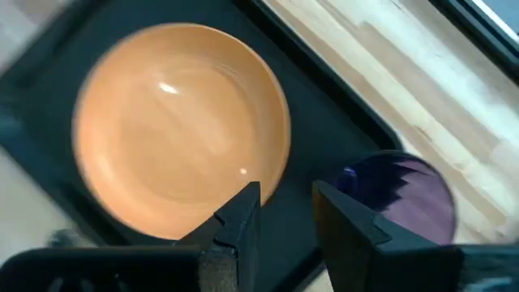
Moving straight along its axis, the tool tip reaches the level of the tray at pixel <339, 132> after 22 cm.
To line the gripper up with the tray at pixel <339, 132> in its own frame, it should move 8 cm to the right and 4 cm down.
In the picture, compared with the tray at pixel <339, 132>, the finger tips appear lower.
